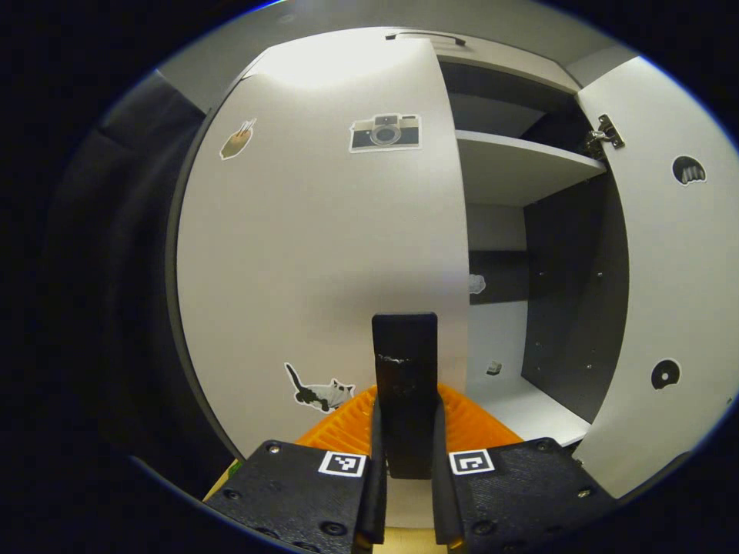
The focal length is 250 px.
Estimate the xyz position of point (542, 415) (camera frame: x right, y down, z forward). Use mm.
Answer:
(140, 134, 137)

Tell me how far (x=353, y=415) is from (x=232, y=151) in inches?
8.58

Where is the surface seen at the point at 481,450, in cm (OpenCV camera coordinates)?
(3.5, 6.8, 5.7)

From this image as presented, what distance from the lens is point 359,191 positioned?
137 mm

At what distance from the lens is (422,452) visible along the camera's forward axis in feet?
0.321

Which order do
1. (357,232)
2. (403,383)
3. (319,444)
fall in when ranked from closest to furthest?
(319,444)
(403,383)
(357,232)

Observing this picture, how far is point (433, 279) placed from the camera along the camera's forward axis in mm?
130

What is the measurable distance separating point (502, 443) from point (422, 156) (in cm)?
17.2

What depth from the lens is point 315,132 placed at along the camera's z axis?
0.460ft

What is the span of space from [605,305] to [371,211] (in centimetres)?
17.1

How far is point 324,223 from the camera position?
0.462 feet

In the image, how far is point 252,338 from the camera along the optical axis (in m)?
0.152

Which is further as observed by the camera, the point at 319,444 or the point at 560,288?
the point at 560,288

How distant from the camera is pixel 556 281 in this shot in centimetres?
16.7

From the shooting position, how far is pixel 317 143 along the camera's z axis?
0.460 ft

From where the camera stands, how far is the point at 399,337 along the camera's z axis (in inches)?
4.04

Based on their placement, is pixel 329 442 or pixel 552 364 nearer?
pixel 329 442

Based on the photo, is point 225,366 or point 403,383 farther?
point 225,366

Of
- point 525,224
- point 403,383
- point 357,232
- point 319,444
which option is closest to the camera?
point 319,444

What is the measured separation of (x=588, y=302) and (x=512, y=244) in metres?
0.111

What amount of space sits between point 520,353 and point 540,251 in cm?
13.1

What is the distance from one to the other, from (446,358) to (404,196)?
0.353 feet

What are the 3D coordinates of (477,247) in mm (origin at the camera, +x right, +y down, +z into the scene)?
(105, -34, 223)
